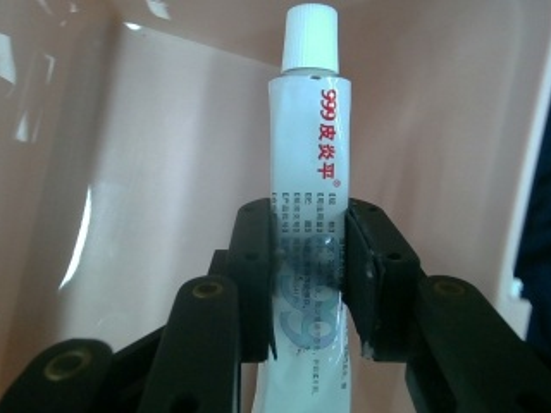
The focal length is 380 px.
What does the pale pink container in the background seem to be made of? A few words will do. smooth, shiny plastic
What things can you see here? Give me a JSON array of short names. ["white ointment tube", "black gripper fingers", "pale pink bin"]
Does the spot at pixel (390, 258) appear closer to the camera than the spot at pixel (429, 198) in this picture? yes
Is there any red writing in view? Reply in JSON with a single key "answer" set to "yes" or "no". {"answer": "yes"}
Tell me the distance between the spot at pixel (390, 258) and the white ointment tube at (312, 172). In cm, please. roughly 3.1 centimetres
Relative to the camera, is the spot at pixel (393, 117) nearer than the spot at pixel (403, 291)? no
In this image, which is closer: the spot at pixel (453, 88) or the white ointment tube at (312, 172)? The white ointment tube at (312, 172), it seems.
